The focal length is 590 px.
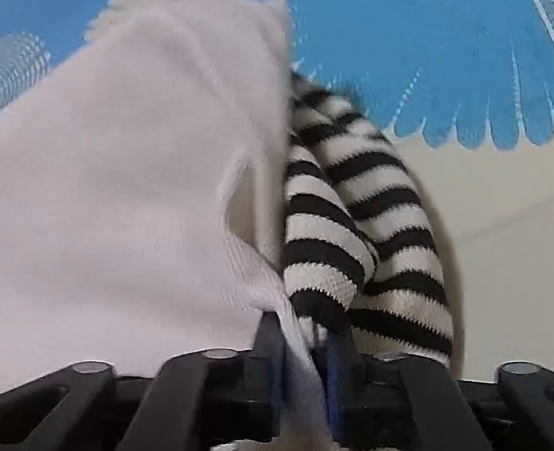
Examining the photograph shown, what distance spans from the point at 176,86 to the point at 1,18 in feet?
1.443

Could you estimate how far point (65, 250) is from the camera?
0.178m

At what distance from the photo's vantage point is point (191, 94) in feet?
0.587

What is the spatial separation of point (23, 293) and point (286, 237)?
0.289ft

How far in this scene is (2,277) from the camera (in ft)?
0.610

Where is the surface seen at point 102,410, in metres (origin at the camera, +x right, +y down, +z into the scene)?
(-0.026, 0.028, 0.084)

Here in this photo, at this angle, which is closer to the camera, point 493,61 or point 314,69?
point 493,61

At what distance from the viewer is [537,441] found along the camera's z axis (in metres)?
0.070

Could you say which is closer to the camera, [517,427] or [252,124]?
[517,427]

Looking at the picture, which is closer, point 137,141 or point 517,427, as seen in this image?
point 517,427

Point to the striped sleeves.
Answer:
(360, 228)

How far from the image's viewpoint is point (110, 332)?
0.522 feet

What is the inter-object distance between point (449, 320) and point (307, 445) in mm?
63

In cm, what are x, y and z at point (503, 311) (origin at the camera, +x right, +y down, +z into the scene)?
(7.7, 3.0, 19.2)

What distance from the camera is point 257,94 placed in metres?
0.177

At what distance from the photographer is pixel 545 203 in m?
0.204

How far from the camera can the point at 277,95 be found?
0.178 meters
